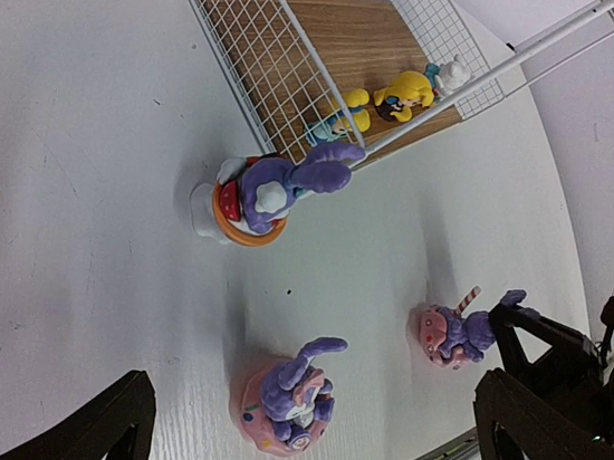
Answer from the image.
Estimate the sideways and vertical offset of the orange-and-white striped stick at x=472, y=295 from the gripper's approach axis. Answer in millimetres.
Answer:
163 mm right, 156 mm down
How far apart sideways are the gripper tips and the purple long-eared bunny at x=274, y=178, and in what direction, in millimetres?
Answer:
20 mm left
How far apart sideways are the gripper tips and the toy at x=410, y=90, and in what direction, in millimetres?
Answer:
81 mm right
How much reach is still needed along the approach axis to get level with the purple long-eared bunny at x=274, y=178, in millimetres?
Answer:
106 mm
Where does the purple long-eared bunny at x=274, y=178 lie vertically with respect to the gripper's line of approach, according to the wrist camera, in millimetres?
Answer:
21 mm up
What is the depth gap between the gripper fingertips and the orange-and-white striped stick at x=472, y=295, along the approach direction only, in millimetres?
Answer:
229 mm
